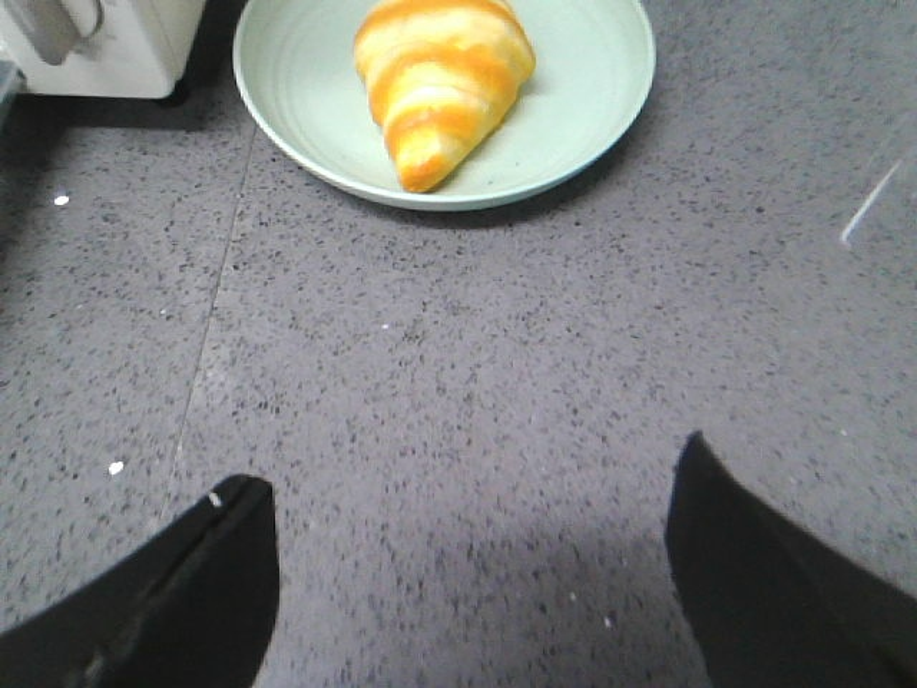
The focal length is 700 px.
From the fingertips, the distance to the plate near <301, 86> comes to 11.2 inches.
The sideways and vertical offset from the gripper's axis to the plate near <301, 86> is 3.1 inches to the left and 2.3 inches up.
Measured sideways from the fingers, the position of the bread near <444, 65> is 0.3 inches to the left.
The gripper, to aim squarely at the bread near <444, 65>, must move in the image up.
